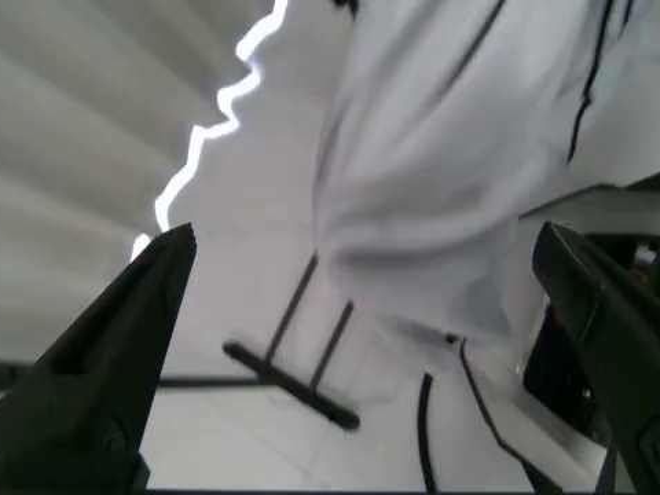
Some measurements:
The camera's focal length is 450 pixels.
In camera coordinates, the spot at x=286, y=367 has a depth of 1.11 metres.
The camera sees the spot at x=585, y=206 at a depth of 0.72 metres.
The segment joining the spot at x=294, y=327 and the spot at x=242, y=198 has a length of 0.42 metres.
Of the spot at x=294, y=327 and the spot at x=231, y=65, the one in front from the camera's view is the spot at x=294, y=327.
